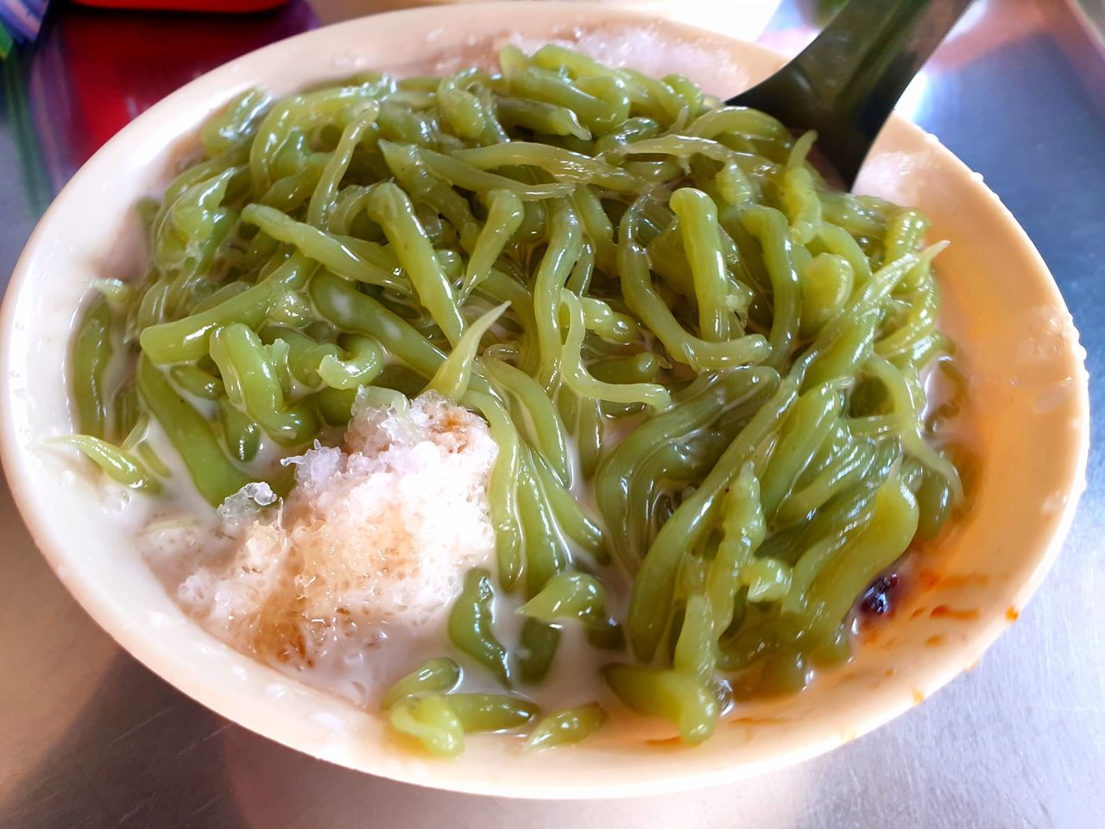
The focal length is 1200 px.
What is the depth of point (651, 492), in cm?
15.5
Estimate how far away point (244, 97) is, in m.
0.183
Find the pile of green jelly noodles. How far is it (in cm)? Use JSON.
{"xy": [565, 351], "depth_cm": 15.6}
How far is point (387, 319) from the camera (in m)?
0.162
